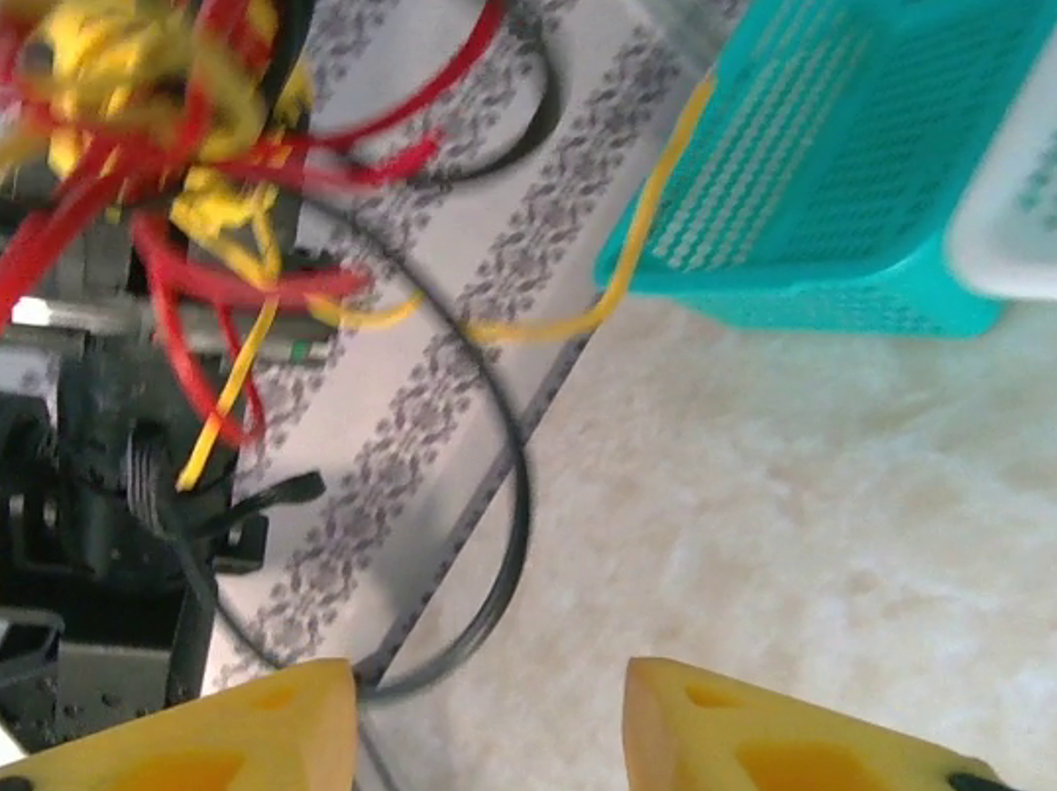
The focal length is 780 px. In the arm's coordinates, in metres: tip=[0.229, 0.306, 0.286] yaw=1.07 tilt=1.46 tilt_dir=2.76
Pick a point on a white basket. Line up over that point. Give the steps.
White basket: pixel (1032, 224)
Going straight down, the gripper lands: below the image
Error right in the image ≈ 0.118 m
Error up in the image ≈ 0.231 m
Image right, in the arm's axes = (cos(yaw), sin(yaw)) = (cos(1.07), sin(1.07)) = (0.480, 0.877)
Image up, in the arm's axes = (-sin(yaw), cos(yaw)) = (-0.877, 0.480)
Move = error right × image right + error up × image up = 0.118 × (0.480, 0.877) + 0.231 × (-0.877, 0.480) = (-0.146, 0.214) m
Goal = tip + move = (0.229, 0.306) + (-0.146, 0.214) = (0.083, 0.520) m
Length of the move = √((-0.146)² + 0.214²) = 0.259 m
Already lined up (within 0.02 m)? 0.259 ≥ 0.02, so no
